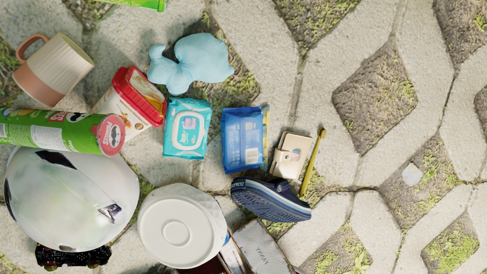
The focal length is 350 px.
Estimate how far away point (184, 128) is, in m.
0.71
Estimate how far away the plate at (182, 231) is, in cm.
77.0
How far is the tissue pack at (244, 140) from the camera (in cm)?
77.7
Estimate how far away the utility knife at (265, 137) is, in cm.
81.8
